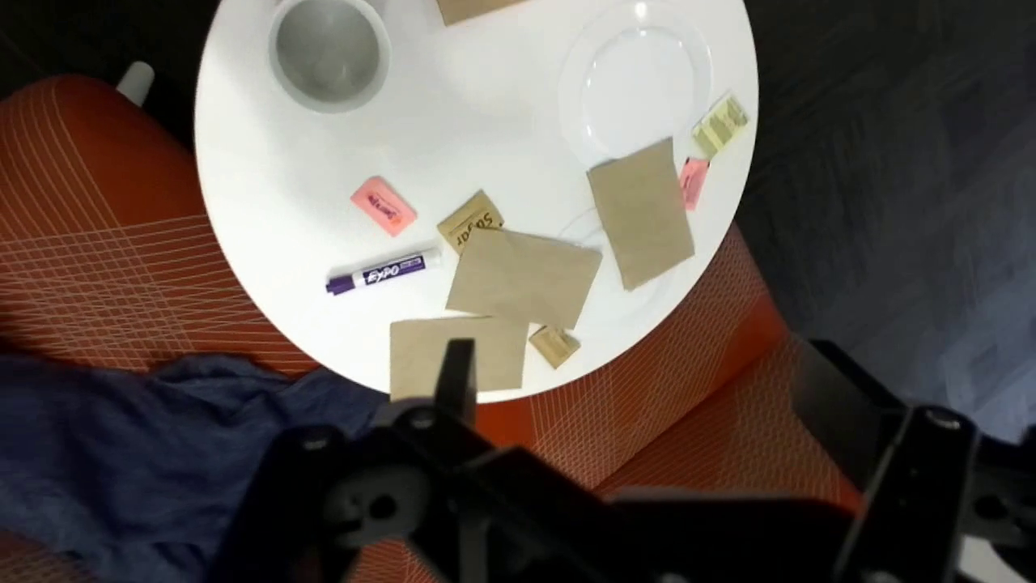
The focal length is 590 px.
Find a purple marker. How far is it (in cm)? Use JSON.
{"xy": [411, 264], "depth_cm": 64.3}
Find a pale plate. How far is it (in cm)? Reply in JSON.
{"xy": [634, 86], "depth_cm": 63.1}
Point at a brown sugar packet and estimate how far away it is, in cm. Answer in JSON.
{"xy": [476, 215], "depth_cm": 64.3}
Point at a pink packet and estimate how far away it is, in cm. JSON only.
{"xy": [375, 197], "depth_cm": 59.9}
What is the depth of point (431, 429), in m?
0.112
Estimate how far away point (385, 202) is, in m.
0.605
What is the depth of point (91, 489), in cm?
79.3
